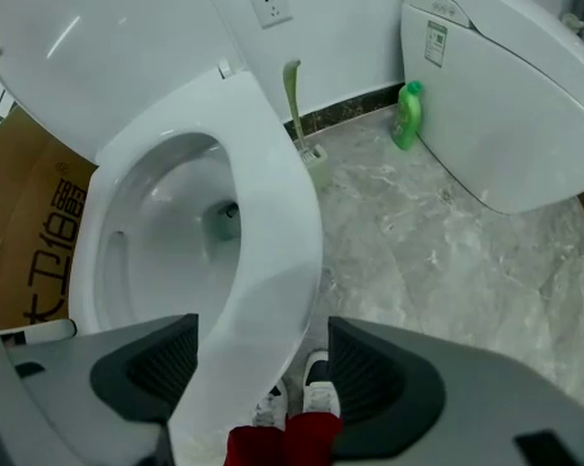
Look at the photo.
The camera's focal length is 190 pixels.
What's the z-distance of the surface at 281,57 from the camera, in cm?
The surface at 281,57 sits about 41.7 cm away.
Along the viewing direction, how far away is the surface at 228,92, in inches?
Around 8.1 in.
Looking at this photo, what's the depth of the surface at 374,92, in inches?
That's 23.4 in.
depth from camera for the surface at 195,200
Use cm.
Roughly 36.8 cm.
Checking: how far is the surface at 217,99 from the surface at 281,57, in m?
About 0.381 m apart.
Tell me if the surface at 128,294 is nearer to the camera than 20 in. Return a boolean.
true
